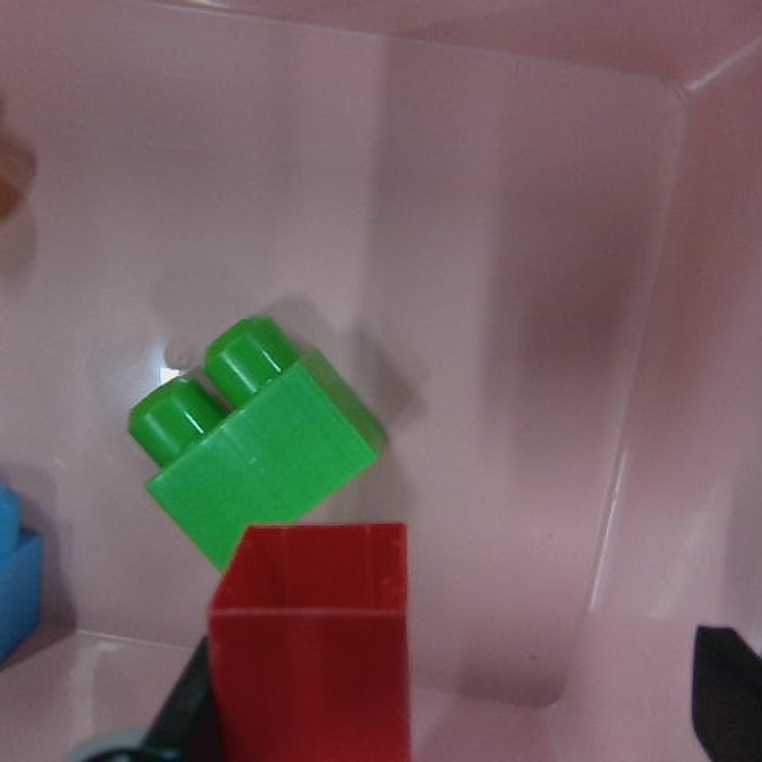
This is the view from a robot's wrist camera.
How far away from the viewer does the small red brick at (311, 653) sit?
4.8 inches.
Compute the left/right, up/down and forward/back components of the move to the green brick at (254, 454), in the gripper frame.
Left: 2.3 inches, up: 1.1 inches and forward: 2.5 inches.
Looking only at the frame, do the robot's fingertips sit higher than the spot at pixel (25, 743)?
Yes.
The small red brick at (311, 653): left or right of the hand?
Left.
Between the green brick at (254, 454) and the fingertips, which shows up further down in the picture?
The fingertips.
